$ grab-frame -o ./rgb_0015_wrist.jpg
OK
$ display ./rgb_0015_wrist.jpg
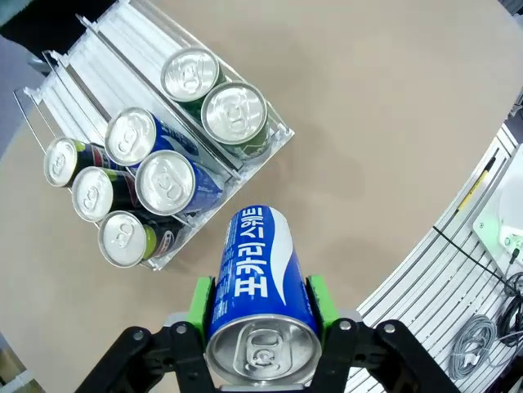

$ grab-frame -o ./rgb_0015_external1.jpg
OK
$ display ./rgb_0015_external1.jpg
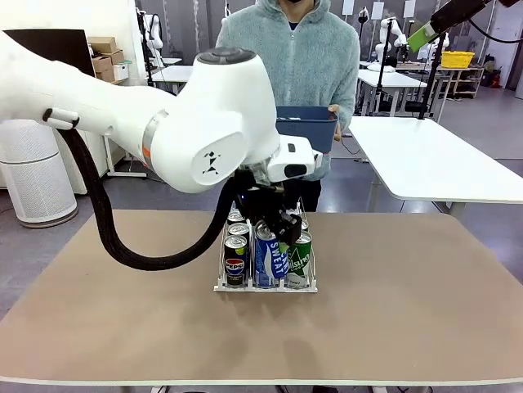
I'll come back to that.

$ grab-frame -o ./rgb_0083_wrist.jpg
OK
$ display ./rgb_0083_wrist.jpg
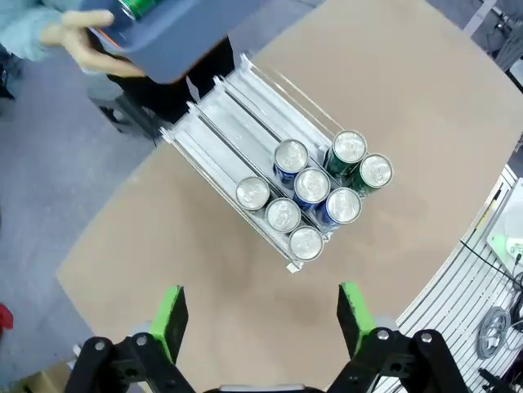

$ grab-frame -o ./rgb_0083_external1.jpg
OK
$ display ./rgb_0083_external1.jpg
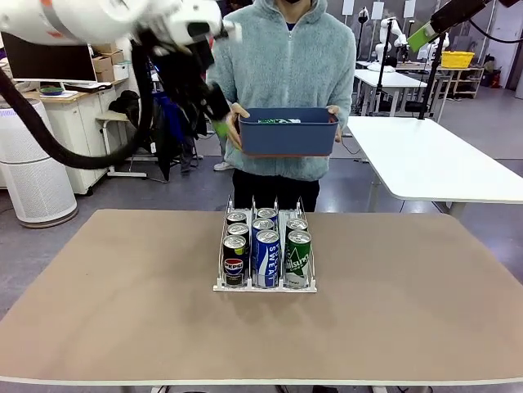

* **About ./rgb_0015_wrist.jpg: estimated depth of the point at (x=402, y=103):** 14 inches
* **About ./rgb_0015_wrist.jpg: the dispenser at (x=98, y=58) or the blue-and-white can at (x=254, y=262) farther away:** the dispenser
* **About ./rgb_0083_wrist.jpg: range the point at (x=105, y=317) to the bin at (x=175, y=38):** 23 inches
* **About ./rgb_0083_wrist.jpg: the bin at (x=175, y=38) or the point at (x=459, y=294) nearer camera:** the bin at (x=175, y=38)
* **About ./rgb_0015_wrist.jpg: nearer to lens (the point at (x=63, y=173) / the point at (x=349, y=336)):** the point at (x=349, y=336)
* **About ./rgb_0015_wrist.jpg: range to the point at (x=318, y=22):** 14 inches
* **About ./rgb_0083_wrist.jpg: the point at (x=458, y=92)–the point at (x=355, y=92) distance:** 11 inches
